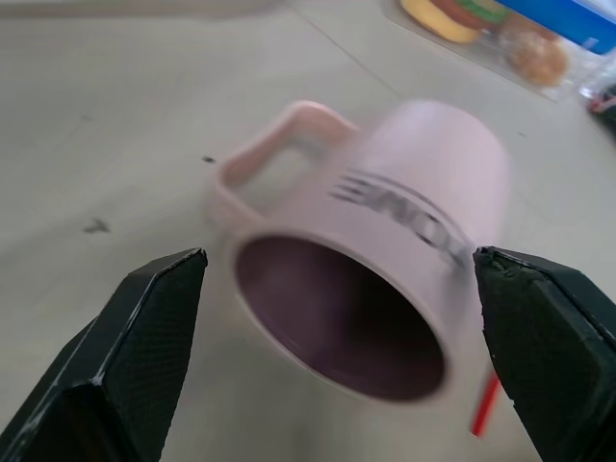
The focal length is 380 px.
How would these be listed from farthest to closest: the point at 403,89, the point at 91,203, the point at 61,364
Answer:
the point at 403,89 > the point at 91,203 > the point at 61,364

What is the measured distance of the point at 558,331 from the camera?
6.4cm

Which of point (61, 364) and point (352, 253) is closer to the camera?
point (61, 364)

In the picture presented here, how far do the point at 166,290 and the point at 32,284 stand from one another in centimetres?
8.1

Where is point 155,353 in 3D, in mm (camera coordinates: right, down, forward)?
(-27, 22, 69)

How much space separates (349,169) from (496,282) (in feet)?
0.164

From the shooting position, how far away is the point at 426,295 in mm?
86

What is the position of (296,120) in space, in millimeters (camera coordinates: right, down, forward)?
(-4, -58, 197)

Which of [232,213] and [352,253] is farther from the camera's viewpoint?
[232,213]

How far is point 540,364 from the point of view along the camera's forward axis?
0.228ft

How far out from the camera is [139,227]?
0.147 m

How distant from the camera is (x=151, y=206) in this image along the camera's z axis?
15.4 cm

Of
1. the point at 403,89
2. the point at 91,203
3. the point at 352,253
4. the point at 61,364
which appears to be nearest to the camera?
the point at 61,364

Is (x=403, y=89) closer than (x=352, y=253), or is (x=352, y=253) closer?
(x=352, y=253)

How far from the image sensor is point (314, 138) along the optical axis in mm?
203

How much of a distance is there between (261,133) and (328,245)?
10.8cm

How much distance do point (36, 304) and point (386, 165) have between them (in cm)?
12.0

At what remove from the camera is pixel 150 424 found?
0.066 meters

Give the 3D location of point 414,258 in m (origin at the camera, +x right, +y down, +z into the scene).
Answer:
(0.027, 0.006, 0.092)

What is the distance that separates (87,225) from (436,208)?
12.5 cm

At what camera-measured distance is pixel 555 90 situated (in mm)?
360

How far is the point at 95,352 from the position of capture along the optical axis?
5.8 centimetres
